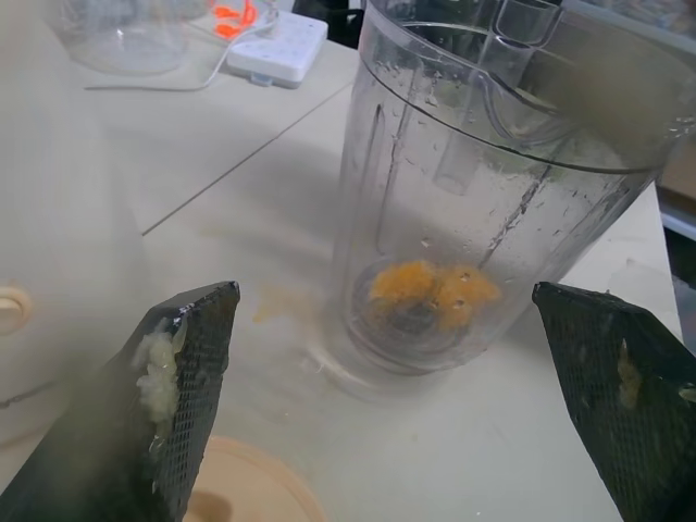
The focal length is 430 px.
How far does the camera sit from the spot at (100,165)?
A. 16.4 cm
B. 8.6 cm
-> A.
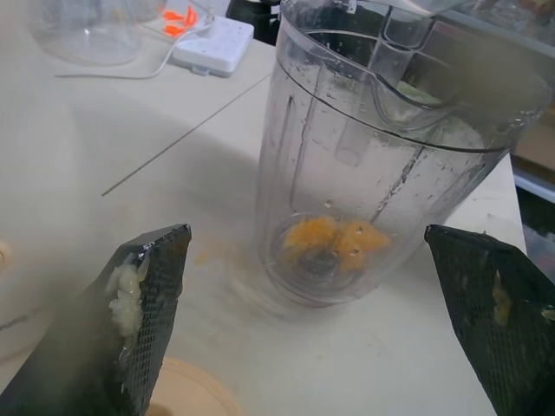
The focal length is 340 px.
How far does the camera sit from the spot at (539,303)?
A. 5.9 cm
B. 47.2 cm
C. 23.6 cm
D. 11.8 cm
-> A.
